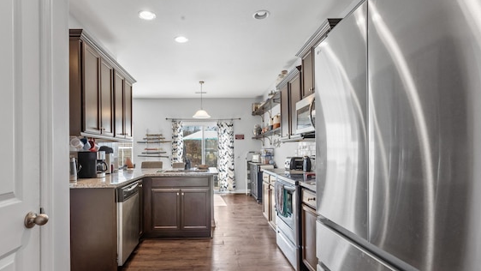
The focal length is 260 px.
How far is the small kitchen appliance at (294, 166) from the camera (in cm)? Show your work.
Edges: (284, 165), (303, 165)
True size ≈ 29.5 cm
Size in pixels = 303 - 284 = 19 px
Distance from the camera = focal length × true size / size in pixels = 260 × 29.5 / 19 = 403.7 cm
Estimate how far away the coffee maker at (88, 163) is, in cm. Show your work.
Edges: (87, 151), (87, 178)
True size ≈ 30.9 cm
Size in pixels = 178 - 151 = 27 px
Distance from the camera = focal length × true size / size in pixels = 260 × 30.9 / 27 = 297.6 cm
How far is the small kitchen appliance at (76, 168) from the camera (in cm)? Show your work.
Edges: (75, 157), (75, 182)
True size ≈ 27.2 cm
Size in pixels = 182 - 157 = 25 px
Distance from the camera = focal length × true size / size in pixels = 260 × 27.2 / 25 = 282.9 cm
